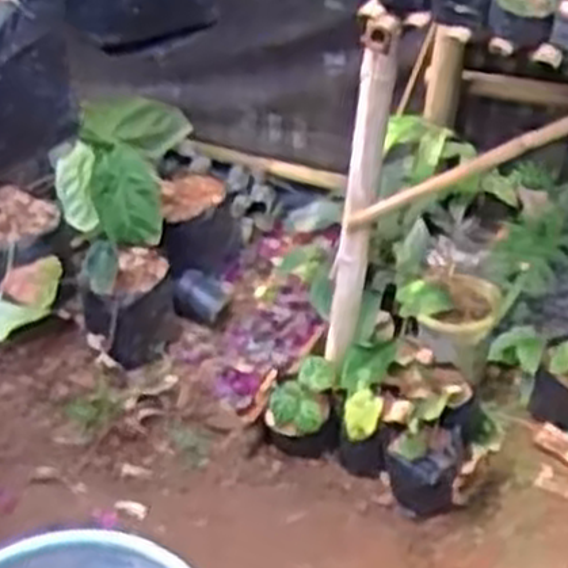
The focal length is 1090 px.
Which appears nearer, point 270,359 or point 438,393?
point 438,393

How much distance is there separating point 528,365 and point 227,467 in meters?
0.70

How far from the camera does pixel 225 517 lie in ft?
7.84

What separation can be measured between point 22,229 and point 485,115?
3.877 feet

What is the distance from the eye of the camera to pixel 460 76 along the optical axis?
2.65 meters

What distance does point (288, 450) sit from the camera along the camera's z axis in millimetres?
2443

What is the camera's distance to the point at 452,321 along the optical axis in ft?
7.92

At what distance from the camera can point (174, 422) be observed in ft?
8.18

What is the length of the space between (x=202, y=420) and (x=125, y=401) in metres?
0.18

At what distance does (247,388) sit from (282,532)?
14.23 inches

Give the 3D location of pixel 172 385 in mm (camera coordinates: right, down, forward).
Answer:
(-251, 229, 2528)

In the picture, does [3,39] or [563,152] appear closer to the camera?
[3,39]

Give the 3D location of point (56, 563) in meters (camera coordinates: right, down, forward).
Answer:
(-0.292, 0.358, 1.464)

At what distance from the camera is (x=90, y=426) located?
8.192 feet

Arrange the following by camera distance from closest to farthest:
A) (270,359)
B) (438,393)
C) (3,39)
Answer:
(3,39)
(438,393)
(270,359)

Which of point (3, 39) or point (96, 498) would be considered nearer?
point (3, 39)

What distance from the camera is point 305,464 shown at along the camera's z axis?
2.43 meters

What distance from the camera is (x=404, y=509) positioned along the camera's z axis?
235.5cm

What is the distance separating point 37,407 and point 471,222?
3.702ft

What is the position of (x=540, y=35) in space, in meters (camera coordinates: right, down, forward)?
(0.420, -0.406, 1.735)

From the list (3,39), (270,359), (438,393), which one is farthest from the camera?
(270,359)

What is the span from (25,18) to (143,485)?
180.3 cm

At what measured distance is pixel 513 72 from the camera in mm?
2623
